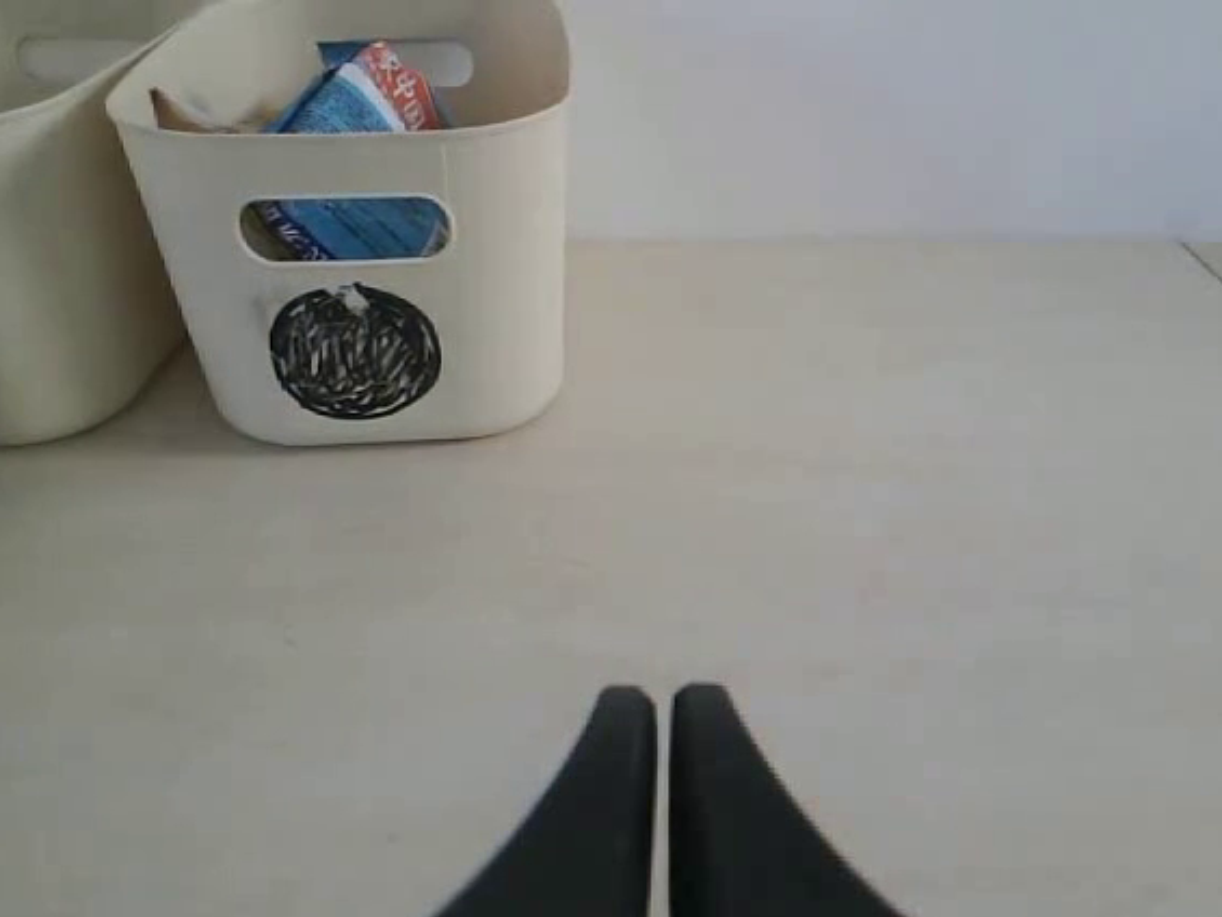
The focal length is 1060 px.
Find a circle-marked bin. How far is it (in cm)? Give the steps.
Pixel: (461, 325)
Edge pixels: (154, 222), (563, 222)
Apparent size = 563 - 154 = 409 px
Actual size ≈ 15.6 cm
Distance from the camera = focal length · actual size / apparent size = 1060 · 15.6 / 409 = 40.4 cm
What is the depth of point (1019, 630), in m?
0.38
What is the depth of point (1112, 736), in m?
0.34
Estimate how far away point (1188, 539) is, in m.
0.43
